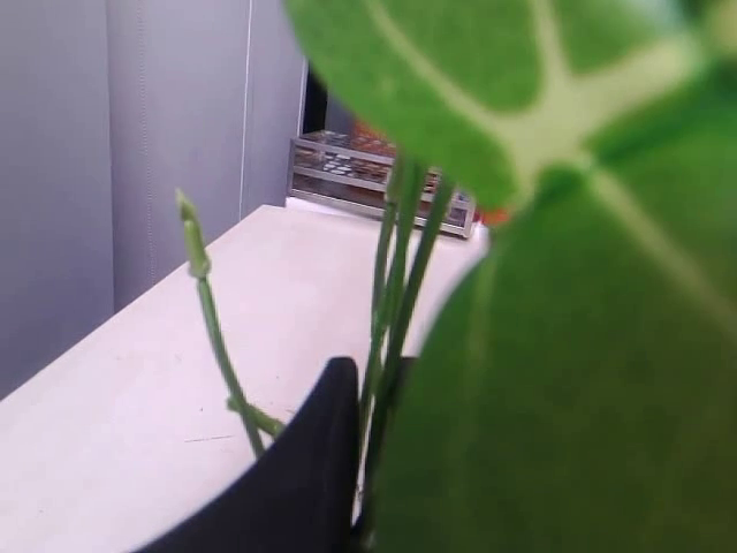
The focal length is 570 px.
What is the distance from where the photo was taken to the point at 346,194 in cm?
77.4

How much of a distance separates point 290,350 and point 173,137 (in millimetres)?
891

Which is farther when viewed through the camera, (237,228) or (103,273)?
(103,273)

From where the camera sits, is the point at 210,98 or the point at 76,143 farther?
the point at 210,98

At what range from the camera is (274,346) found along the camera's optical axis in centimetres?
41.4

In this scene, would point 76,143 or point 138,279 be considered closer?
point 76,143

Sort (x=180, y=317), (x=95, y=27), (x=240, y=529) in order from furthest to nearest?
1. (x=95, y=27)
2. (x=180, y=317)
3. (x=240, y=529)

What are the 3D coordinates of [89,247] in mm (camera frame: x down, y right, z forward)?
(-6, -449, 926)

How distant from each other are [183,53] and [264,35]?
449mm

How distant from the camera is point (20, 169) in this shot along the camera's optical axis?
0.741 meters

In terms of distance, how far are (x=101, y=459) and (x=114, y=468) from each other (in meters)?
0.010

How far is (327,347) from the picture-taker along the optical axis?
1.382 ft

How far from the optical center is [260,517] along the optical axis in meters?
0.064

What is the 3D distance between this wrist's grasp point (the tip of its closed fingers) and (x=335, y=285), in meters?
0.397

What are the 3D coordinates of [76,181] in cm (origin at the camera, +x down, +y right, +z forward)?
(-10.5, -44.0, 86.7)

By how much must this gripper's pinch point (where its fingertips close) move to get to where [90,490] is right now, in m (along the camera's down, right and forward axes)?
(0.085, -0.136, 0.160)

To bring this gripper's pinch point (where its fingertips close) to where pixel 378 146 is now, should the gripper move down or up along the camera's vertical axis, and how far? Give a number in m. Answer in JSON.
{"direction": "up", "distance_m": 0.168}

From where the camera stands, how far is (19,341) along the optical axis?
0.812m

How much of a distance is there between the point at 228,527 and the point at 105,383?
0.331 metres

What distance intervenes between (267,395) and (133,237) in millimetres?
829

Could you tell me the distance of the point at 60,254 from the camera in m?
0.864

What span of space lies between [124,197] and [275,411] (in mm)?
812

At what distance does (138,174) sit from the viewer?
3.498ft

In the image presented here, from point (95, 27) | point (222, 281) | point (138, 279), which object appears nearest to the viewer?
point (222, 281)

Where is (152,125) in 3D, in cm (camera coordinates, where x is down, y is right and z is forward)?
(-23.9, -40.6, 108.4)

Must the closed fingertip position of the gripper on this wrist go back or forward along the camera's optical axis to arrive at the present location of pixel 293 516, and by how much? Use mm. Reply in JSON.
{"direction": "back", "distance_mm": 55}

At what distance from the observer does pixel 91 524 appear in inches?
10.31
